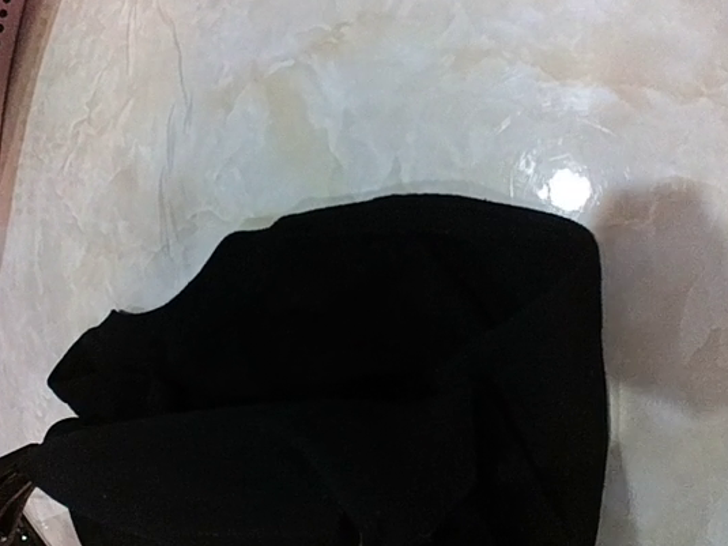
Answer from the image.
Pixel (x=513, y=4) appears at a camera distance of 122 mm.
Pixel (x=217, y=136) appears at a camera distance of 187 mm.
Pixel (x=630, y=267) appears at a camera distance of 115 mm.
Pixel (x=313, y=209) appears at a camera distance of 165 mm.
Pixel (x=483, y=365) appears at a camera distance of 128 mm.
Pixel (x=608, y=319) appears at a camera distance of 119 mm.
